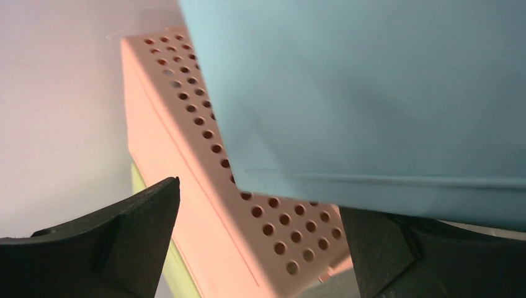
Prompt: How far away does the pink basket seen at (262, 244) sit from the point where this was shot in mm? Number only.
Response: 184

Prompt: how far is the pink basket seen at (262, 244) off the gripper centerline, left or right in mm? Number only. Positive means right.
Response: 2

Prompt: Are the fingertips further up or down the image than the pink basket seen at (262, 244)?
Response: up

